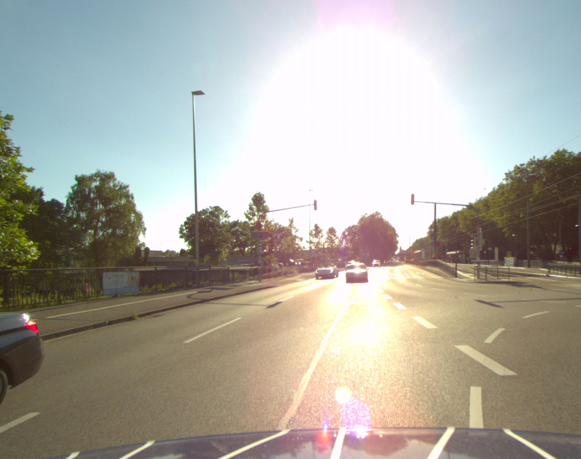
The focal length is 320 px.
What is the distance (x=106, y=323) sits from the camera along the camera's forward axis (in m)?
9.78

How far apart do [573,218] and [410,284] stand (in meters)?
56.0

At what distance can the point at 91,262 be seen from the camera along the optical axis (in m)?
45.6

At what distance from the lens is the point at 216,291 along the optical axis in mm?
18263

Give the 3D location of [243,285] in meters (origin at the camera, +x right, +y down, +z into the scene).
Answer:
(-3.22, 4.12, 23.84)

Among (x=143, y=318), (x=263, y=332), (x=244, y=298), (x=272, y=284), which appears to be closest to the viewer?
(x=263, y=332)

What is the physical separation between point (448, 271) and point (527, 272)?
1170 cm

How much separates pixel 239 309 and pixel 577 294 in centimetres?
1440

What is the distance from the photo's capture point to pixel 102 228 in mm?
48571

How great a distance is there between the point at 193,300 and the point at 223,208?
194ft

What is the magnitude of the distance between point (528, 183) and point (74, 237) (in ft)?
232

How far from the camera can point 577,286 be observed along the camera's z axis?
15141 mm

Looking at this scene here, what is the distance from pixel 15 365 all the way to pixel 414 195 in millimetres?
23583

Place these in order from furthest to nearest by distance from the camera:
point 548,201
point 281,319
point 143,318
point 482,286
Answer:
point 548,201 > point 482,286 > point 143,318 > point 281,319

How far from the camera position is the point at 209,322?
9.66 metres

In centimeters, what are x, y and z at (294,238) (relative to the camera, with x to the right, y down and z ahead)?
(86, 135, 4492)

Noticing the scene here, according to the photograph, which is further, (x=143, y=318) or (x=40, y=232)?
(x=40, y=232)

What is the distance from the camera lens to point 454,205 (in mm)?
22383

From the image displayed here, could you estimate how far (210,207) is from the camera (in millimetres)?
73810

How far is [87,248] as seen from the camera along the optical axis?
47.0 m

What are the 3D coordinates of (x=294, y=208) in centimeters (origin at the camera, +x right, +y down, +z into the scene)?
(51, -154, 2636)

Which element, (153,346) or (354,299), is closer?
(153,346)

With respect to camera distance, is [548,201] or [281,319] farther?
[548,201]
